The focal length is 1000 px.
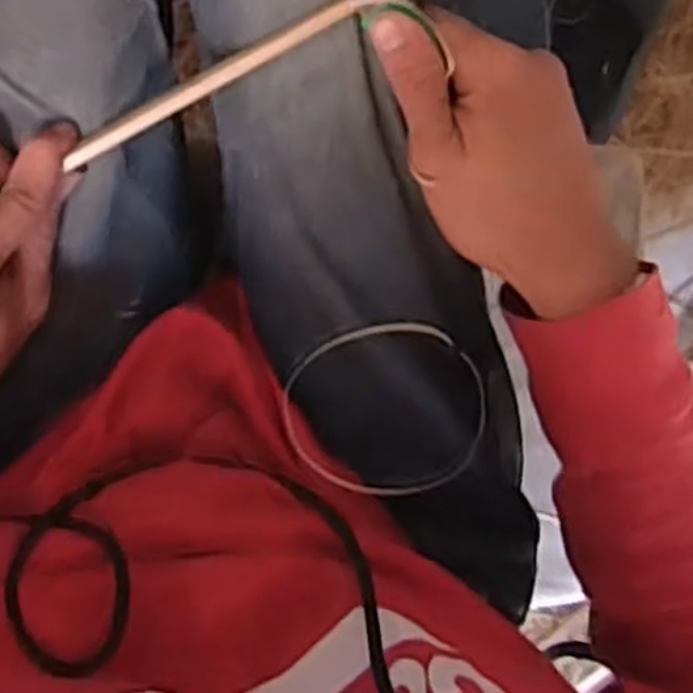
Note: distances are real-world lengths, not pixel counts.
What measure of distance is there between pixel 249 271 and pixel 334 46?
13.5 cm

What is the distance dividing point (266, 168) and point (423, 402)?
13.1 centimetres

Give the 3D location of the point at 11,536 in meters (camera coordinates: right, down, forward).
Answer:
(-0.154, 0.086, 0.464)

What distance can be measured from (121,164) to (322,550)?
198 millimetres

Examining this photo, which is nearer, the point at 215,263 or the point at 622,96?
the point at 215,263

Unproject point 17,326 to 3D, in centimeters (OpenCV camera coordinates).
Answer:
(-14.1, -0.9, 42.6)

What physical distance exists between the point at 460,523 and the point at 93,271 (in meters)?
0.224

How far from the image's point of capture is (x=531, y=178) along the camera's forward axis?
0.405m

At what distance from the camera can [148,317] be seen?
0.504 meters

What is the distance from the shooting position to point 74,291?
0.465 metres

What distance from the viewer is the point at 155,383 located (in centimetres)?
49.1

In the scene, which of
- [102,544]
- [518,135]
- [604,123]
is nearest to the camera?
[518,135]

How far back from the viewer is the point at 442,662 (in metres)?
0.395

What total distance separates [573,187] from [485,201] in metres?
0.039

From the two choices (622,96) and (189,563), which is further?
(622,96)

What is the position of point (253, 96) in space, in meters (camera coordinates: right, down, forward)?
(-0.041, -0.109, 0.427)

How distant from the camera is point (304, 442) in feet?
1.620

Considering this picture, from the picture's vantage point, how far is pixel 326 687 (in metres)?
0.404

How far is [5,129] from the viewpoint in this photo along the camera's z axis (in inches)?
16.70

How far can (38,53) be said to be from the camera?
410 millimetres

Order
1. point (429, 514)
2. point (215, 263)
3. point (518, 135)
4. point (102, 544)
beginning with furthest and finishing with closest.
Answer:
point (215, 263)
point (429, 514)
point (102, 544)
point (518, 135)

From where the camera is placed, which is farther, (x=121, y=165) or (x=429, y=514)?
(x=429, y=514)

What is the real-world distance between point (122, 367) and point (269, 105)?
0.503ft
